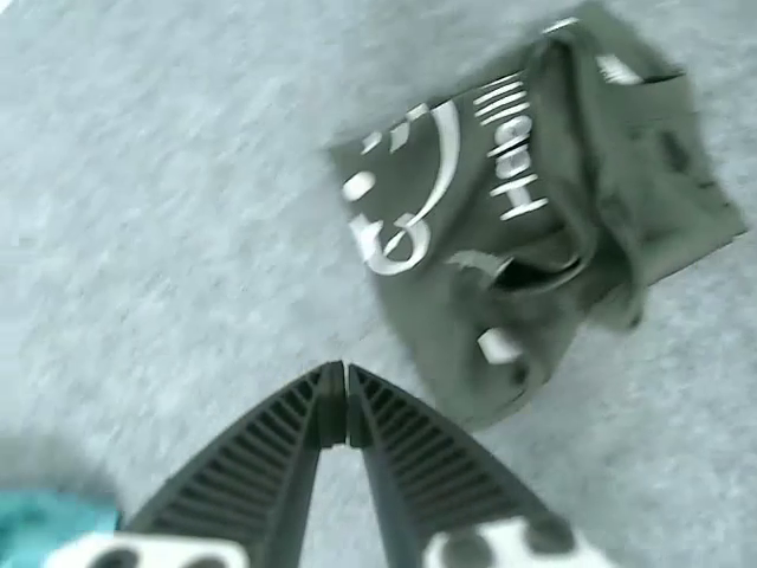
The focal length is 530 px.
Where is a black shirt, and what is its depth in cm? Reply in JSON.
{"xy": [531, 225], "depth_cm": 26.0}
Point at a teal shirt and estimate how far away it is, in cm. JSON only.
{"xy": [47, 520], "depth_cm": 27.8}
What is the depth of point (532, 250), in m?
0.254
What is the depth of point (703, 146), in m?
0.265
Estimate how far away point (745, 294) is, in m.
0.260
